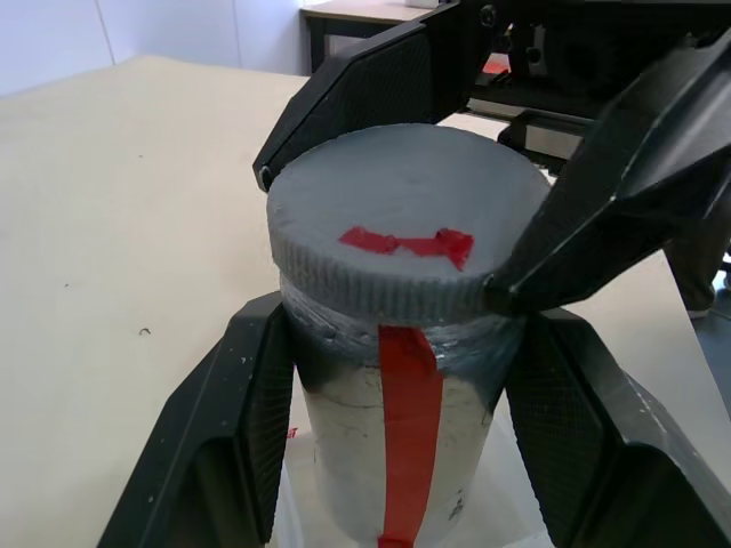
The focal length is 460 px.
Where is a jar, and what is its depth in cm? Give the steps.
Position in the image: (388, 456)
Endpoints: (289, 315), (513, 355)
Span in pixels = √((513 − 289)² + (355 − 315)²) = 228 px
Real span ≈ 3.9 cm
Depth = focal length × real span ÷ span in pixels = 460 × 3.9 ÷ 228 = 7.9 cm
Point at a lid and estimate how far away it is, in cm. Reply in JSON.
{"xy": [404, 235], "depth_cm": 6.6}
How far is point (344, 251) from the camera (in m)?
0.064
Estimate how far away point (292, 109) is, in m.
0.092
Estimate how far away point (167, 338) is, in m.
0.241
